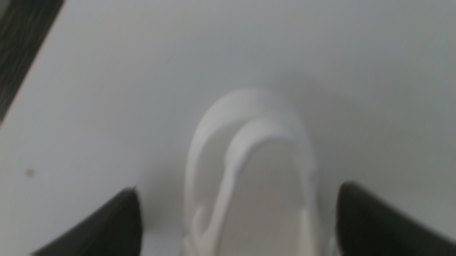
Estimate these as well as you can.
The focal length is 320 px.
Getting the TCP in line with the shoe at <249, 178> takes 4 mm to the right and 1 mm up.
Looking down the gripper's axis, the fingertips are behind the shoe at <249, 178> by 18 mm.
